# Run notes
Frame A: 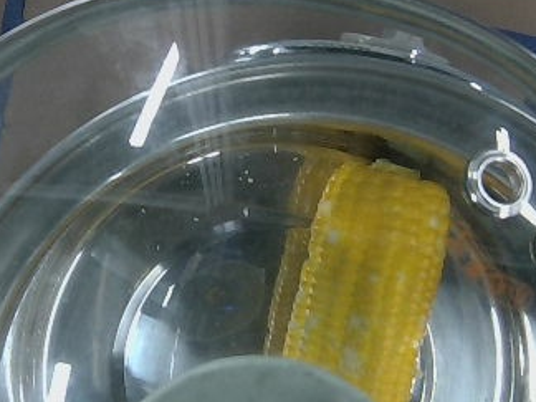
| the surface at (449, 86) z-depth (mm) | 198 |
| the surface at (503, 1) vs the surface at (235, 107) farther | surface at (503, 1) |
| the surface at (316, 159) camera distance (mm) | 259 |
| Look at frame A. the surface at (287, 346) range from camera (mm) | 277 |
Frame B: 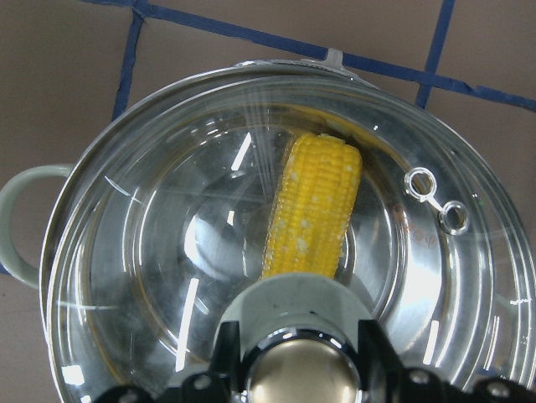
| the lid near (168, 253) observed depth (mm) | 268 |
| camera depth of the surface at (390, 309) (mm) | 276 |
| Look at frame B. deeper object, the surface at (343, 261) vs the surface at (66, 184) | surface at (343, 261) |
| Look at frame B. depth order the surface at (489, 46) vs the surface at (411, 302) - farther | surface at (489, 46) |
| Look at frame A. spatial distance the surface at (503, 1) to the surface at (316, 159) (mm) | 157 |
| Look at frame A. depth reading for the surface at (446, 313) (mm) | 279 |
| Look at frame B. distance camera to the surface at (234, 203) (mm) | 283 |
